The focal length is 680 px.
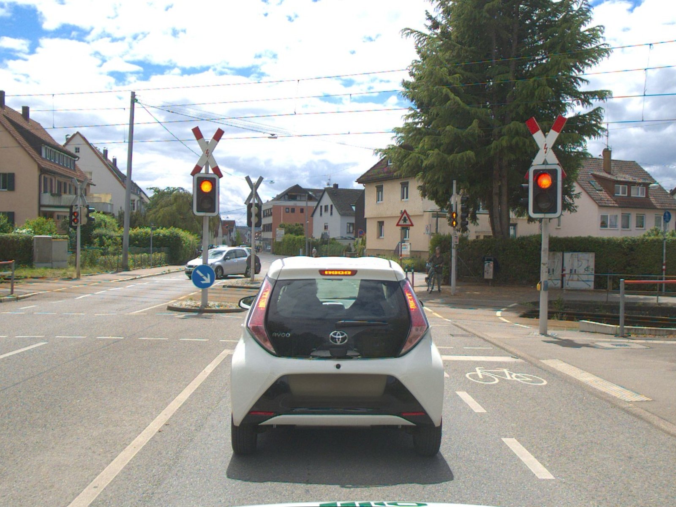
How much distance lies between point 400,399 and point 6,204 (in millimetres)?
55164

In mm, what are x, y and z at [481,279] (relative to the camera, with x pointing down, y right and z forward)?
(1043, 5969, 28297)

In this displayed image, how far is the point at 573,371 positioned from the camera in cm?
923

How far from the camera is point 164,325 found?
13.6 meters

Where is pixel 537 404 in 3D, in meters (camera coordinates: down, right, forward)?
(1.49, 2.06, 7.06)

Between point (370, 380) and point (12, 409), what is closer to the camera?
point (370, 380)

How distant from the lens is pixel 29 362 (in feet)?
30.1

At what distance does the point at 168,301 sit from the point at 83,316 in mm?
4966

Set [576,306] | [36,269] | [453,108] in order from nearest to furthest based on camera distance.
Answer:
[576,306]
[453,108]
[36,269]

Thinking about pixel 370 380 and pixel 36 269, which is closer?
pixel 370 380

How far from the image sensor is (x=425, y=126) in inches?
1092

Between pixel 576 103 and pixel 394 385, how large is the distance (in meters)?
25.6

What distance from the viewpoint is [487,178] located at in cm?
2896

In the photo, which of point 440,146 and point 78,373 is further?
point 440,146

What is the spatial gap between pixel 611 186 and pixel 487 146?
3597 centimetres

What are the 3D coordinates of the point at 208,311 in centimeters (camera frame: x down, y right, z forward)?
(135, -313, 1656)

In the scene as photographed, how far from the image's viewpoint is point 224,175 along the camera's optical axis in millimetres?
17376

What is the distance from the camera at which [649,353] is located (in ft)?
35.4

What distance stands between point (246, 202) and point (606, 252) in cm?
1481

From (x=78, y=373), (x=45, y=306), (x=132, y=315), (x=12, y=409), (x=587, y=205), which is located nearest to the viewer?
(x=12, y=409)

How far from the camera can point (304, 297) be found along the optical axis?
5049 mm

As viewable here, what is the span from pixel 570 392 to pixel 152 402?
4628 mm

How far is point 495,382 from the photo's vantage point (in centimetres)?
834
